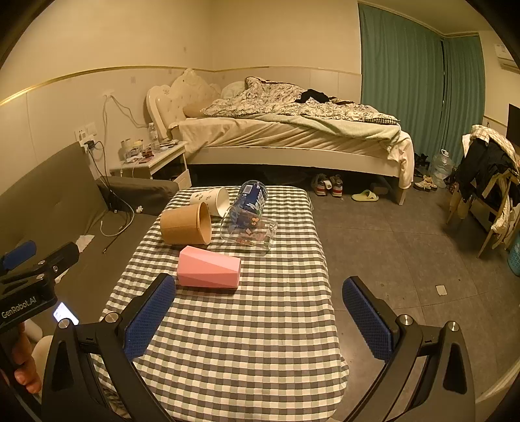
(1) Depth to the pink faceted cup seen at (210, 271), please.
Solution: 28.9 centimetres
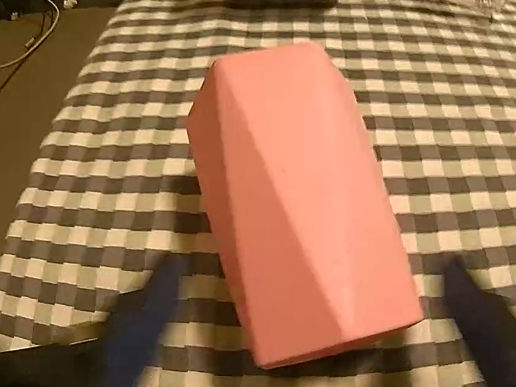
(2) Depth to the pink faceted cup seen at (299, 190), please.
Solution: 10.3 centimetres
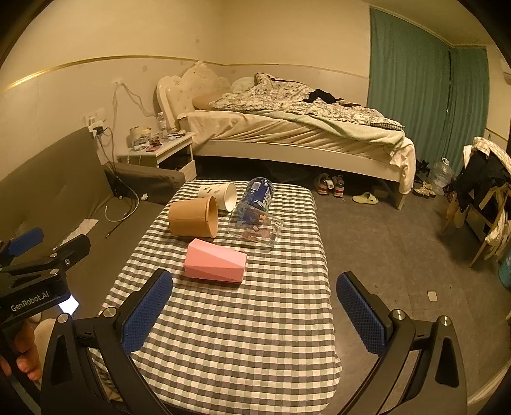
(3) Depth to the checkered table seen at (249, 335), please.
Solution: 24.8 centimetres
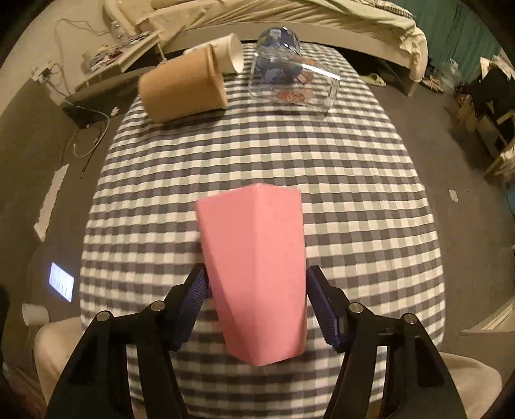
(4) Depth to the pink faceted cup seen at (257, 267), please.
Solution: 8.8 centimetres
